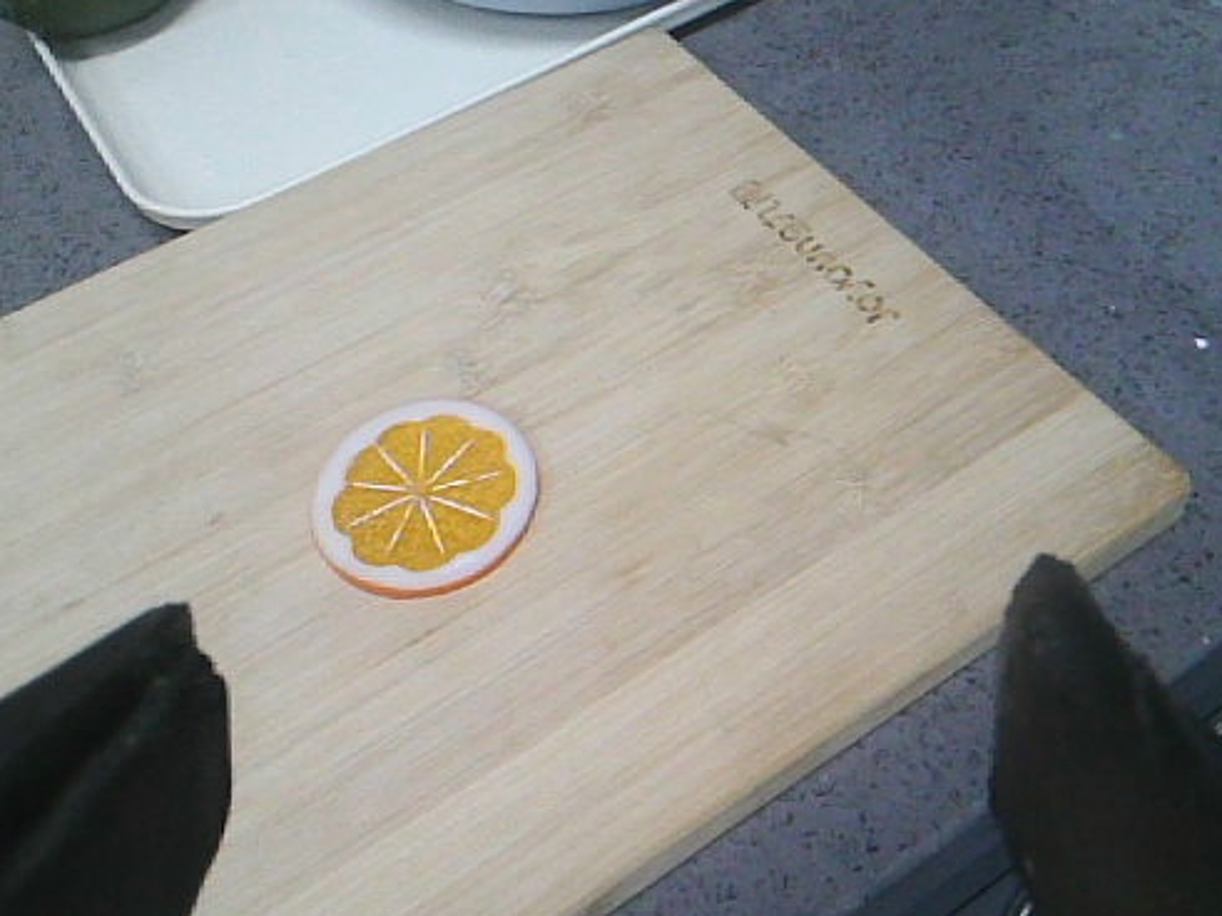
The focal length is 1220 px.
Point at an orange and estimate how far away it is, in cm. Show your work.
Position in the image: (424, 504)
Endpoints: (314, 499), (533, 499)
Span in the image = 533 - 314 = 219 px
Actual span ≈ 5.5 cm
Depth = focal length × actual span / span in the image = 1220 × 5.5 / 219 = 30.6 cm
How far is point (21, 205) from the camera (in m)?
0.409
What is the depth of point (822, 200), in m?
0.365
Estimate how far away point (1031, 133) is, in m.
0.392
